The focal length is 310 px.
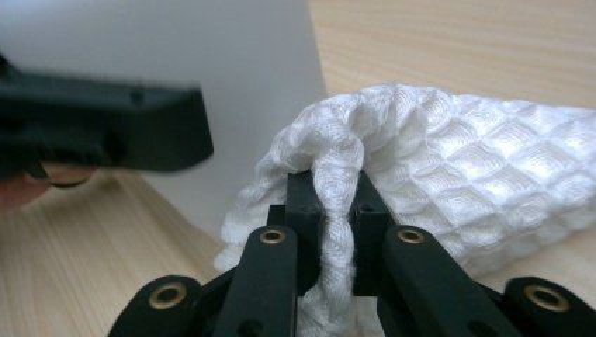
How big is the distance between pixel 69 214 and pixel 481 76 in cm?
26.3

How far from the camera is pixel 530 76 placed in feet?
0.556

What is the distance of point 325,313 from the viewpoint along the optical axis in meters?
0.077

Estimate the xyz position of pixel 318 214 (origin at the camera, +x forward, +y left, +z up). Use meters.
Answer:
(0.074, -0.005, -0.011)

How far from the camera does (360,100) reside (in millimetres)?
88

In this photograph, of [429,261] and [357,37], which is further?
[357,37]

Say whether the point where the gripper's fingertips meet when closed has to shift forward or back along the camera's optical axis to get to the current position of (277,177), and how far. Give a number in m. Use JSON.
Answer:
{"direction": "back", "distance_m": 0.019}

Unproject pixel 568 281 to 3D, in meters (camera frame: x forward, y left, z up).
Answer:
(0.111, -0.099, -0.042)

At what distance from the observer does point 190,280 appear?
0.061 meters

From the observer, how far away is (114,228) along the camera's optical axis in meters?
0.174

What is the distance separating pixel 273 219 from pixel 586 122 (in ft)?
0.356

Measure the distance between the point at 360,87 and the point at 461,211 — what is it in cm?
11.8

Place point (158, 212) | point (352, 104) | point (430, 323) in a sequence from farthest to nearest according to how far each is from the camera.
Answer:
point (158, 212)
point (352, 104)
point (430, 323)

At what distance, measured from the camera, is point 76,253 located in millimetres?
170

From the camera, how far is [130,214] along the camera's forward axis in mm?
177

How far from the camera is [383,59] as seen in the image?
0.205m

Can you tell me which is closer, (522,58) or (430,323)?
(430,323)

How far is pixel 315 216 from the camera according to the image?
7.4cm

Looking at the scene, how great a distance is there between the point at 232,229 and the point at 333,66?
150 mm

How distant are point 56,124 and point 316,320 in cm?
7.6

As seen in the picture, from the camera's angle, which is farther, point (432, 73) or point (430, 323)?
point (432, 73)

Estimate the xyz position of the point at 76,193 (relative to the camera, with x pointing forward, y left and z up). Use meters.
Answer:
(0.198, 0.144, -0.016)

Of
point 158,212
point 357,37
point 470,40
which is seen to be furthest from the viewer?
point 357,37

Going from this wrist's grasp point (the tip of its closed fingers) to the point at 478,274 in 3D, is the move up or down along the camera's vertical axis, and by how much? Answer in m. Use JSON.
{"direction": "down", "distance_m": 0.028}

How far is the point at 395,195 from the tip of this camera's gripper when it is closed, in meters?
0.027

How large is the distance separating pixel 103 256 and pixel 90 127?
0.427ft

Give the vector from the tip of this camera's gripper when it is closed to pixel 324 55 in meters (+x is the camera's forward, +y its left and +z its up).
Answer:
(0.111, -0.011, 0.089)
